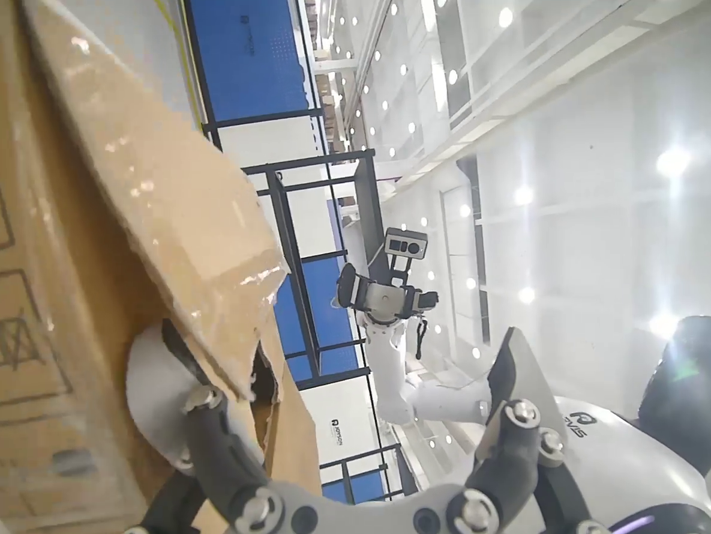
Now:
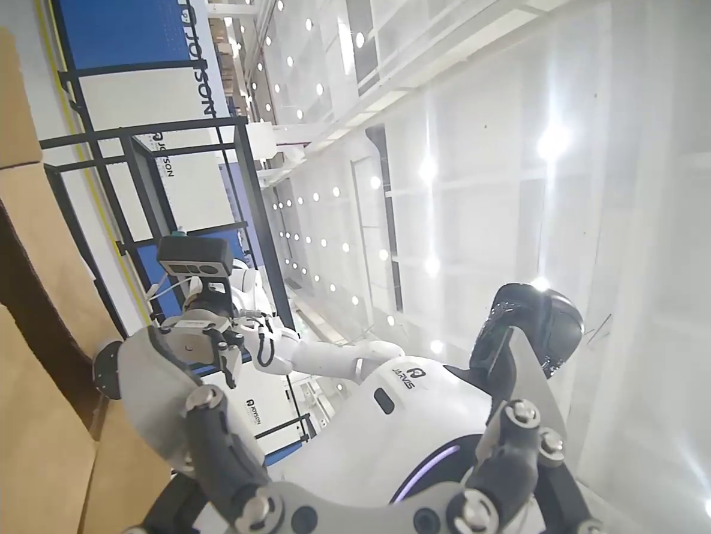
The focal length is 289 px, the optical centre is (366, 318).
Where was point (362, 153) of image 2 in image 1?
[452, 183]
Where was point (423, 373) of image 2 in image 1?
[592, 420]
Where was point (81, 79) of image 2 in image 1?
[219, 130]
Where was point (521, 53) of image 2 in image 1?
[629, 70]
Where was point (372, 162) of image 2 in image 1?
[462, 191]
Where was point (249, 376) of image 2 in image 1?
[334, 397]
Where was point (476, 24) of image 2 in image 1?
[577, 47]
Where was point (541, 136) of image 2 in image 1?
[659, 154]
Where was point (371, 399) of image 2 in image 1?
hidden
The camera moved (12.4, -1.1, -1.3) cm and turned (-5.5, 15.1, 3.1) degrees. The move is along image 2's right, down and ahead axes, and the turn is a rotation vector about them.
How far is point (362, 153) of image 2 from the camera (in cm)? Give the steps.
Same point in image 1: (452, 183)
Lens distortion: small
With the camera's turn undone = (452, 183) rotated by (5.5, -15.1, -3.1) degrees = (368, 151)
Disparity in x = 368 - 362 = 6 px, too small to triangulate
Depth ≈ 541.7 cm
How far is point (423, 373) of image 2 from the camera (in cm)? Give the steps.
Same point in image 1: (592, 420)
Lens distortion: too large to triangulate
Depth ≈ 52.8 cm
